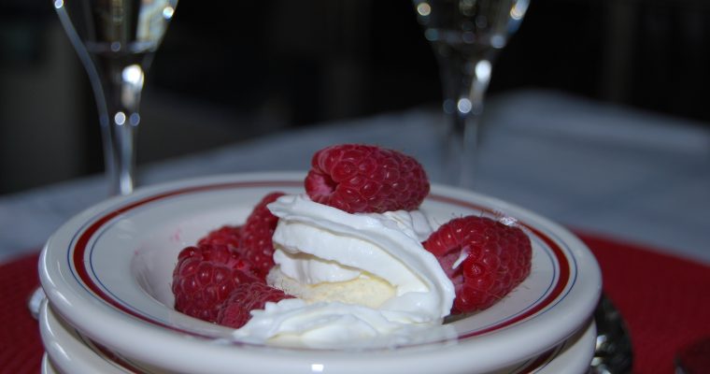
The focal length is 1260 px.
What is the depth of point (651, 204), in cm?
48.2
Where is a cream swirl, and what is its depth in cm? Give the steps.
Position in the image: (352, 272)
Opposite edges: (270, 278), (446, 276)
Size in pixels = √((446 - 270)² + (278 - 276)²) = 176 px
Real size ≈ 3.9 cm
Distance from the camera = focal length × real size / size in pixels = 1260 × 3.9 / 176 = 27.9 cm
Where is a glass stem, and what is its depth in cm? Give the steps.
Position in the image: (462, 113)
Opposite edges: (460, 185), (465, 56)
Size in pixels = √((465 - 460)² + (185 - 56)²) = 129 px
Real size ≈ 4.7 cm
Distance from the camera = focal length × real size / size in pixels = 1260 × 4.7 / 129 = 45.9 cm
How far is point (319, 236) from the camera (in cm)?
28.8
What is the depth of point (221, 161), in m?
0.510
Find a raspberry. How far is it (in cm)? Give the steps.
Position in the image: (366, 179)
Opposite edges: (308, 174), (428, 185)
Size in pixels = √((428 - 308)² + (185 - 174)²) = 121 px
Real size ≈ 2.8 cm
Distance from the camera = focal length × real size / size in pixels = 1260 × 2.8 / 121 = 29.2 cm
